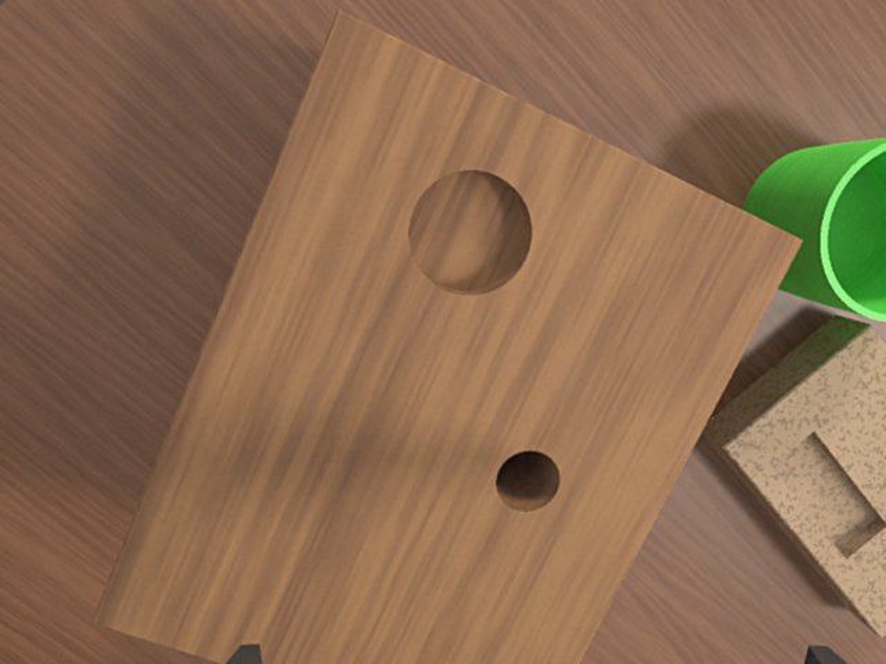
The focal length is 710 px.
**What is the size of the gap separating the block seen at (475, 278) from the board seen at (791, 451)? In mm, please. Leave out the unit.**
35

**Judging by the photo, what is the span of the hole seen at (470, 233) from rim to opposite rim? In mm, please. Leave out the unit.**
24

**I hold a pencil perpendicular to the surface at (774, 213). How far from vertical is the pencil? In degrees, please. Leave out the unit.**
88

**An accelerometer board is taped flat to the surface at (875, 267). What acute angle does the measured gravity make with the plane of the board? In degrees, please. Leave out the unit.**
2

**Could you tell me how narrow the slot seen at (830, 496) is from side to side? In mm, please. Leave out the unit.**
16

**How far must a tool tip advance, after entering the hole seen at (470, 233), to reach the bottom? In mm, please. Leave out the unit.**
6

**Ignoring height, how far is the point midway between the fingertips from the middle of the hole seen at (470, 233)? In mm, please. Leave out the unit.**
58

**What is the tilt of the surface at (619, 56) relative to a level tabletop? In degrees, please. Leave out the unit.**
0

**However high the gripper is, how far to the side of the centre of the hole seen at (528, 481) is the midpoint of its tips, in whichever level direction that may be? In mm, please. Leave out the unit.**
12

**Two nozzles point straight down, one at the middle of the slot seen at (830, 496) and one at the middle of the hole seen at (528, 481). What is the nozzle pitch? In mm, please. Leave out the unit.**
103

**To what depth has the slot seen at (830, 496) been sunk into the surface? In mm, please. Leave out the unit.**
5

